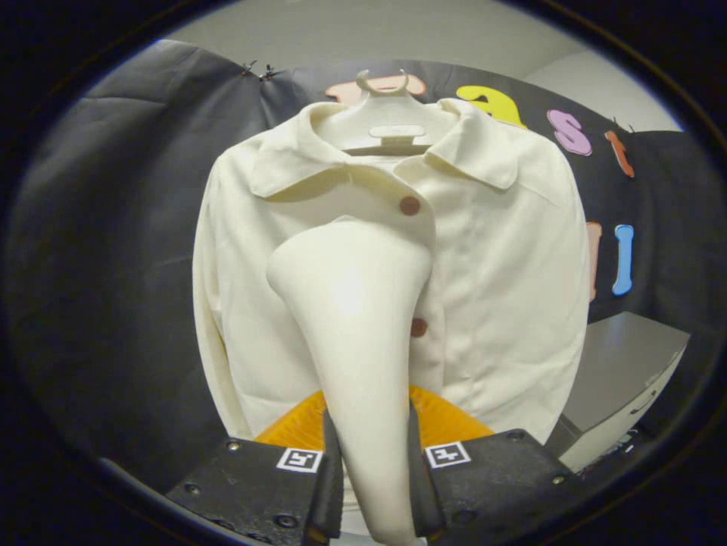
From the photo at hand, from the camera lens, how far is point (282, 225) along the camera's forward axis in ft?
0.601

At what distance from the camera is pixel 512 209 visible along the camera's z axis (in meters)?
0.170

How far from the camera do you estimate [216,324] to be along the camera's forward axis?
0.697 ft

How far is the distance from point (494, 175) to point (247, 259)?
21.6cm

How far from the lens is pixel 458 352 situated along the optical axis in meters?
0.176

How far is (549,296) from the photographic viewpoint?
0.550ft

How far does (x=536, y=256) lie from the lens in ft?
0.555

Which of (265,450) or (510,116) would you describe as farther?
(510,116)

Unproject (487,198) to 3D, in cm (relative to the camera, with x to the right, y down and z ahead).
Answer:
(9.7, -6.9, 17.1)

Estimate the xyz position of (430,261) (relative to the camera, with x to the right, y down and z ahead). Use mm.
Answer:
(47, -10, 171)

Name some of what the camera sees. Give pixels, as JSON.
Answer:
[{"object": "pale hanger", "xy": [387, 121]}]

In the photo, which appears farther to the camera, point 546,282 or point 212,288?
point 212,288

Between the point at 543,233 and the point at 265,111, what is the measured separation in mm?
767

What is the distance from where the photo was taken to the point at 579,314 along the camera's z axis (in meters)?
0.165

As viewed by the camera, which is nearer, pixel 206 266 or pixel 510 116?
pixel 206 266

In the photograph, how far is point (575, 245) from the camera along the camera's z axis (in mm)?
166

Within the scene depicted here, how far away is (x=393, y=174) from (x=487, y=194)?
78 mm

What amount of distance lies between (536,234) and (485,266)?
0.061 metres
